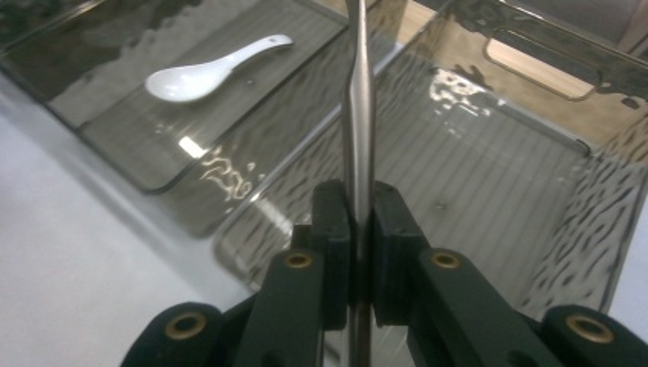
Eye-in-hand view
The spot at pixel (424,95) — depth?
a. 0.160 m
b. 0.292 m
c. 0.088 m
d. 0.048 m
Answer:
b.
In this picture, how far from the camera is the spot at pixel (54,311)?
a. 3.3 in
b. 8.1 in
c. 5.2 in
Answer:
b.
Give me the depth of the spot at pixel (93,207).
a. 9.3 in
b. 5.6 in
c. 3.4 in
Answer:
a.
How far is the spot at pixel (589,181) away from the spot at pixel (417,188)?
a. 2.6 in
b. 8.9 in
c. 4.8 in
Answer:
c.
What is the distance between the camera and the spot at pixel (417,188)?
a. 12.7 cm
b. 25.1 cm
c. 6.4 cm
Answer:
b.
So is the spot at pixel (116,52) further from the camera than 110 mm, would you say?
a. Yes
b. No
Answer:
a.
